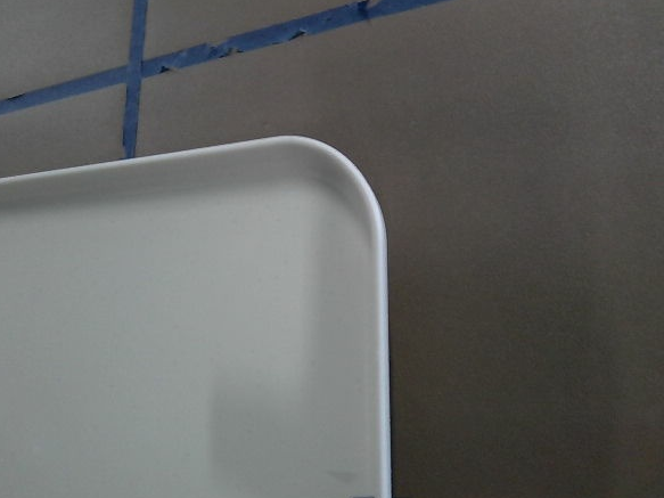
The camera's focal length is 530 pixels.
### From this vantage point, how far off is the point at column 428, row 340?
19.1 centimeters.

### What's the camera depth reading for the point at column 419, row 456?
18.6 centimeters.

### Need the farther of the point at column 400, row 112 and the point at column 525, row 376 from the camera.
The point at column 400, row 112.

### Report the depth value at the point at column 554, row 424.
17.0 centimeters.

### depth of the point at column 464, row 73
20.3 centimeters.

### From where this photo was taken, how far away is the point at column 319, row 311?
18.7 centimeters.

### How distant is the point at column 525, row 376 from the point at column 464, row 73?
11.5 centimeters.

